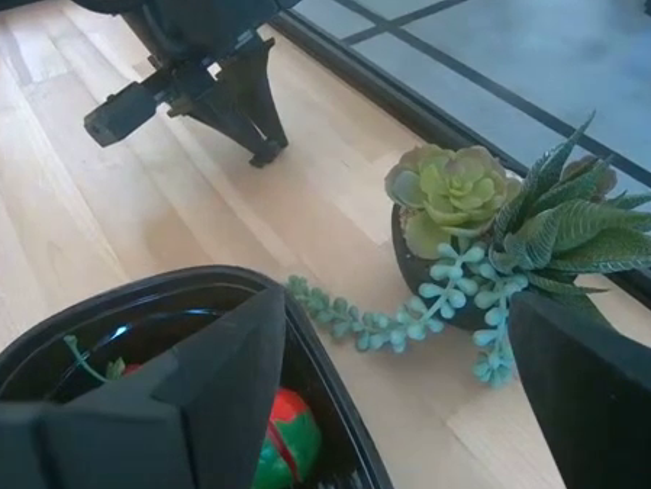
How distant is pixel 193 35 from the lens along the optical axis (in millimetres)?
294

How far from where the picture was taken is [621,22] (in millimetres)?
2126

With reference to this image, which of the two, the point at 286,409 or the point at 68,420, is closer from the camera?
the point at 68,420

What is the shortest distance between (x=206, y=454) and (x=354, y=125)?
1.143 ft

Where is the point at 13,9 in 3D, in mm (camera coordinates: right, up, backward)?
(-341, 258, -534)

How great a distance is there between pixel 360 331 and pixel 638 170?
165.5 centimetres

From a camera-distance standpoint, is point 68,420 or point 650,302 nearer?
point 68,420

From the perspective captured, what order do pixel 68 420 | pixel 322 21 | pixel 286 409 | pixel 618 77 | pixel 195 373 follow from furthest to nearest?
pixel 322 21
pixel 618 77
pixel 286 409
pixel 195 373
pixel 68 420

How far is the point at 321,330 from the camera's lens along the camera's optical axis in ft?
0.890

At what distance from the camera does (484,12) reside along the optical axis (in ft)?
7.267

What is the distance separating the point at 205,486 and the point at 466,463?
192 mm

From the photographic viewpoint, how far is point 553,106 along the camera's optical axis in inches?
68.98

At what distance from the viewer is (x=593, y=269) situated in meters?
0.196

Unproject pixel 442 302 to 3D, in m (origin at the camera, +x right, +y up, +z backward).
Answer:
(0.056, -0.028, -0.222)

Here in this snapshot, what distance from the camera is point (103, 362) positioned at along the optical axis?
24.4 centimetres

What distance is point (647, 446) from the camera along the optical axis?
0.201ft

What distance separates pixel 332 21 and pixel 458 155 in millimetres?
2183

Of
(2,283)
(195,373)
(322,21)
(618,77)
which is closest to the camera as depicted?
(195,373)

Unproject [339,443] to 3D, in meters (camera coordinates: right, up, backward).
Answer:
(0.006, -0.084, -0.200)

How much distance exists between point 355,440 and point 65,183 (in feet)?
0.952

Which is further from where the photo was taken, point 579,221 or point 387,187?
point 387,187

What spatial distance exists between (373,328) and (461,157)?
0.103m

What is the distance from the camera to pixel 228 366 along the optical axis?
7.7 centimetres
